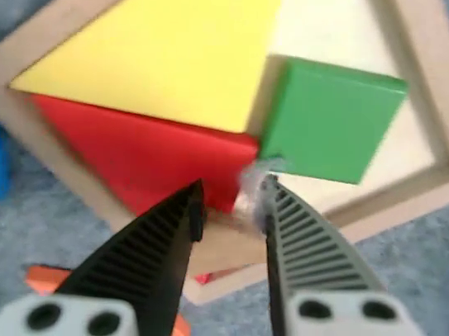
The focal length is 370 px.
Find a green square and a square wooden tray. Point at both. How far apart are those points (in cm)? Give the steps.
Green square: at (327, 117), depth ≈ 11.0 cm
Square wooden tray: at (407, 21), depth ≈ 9.8 cm
Gap in the image plane ≈ 3.0 cm
Depth gap = 11.0 - 9.8 = 1.2 cm
Straight-line distance = sqrt(gap in the image plane^2 + depth gap^2) = sqrt(3.0^2 + 1.2^2) = 3.2 cm
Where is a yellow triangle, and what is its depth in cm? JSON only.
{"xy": [174, 46], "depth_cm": 10.1}
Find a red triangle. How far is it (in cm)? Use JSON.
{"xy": [140, 154], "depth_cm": 11.9}
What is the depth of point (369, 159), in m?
0.117
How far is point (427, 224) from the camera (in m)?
0.142
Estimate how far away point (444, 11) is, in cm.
9.7
